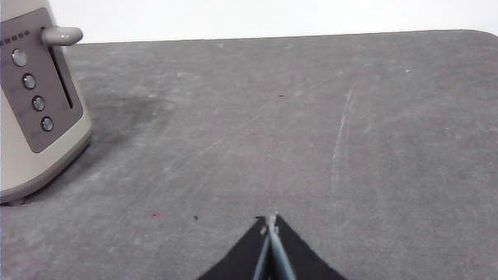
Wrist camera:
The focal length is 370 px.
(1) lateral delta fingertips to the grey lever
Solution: 18.4 centimeters to the left.
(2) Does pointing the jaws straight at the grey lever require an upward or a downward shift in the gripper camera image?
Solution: Up.
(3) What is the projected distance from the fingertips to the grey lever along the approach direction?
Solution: Around 24.0 centimeters.
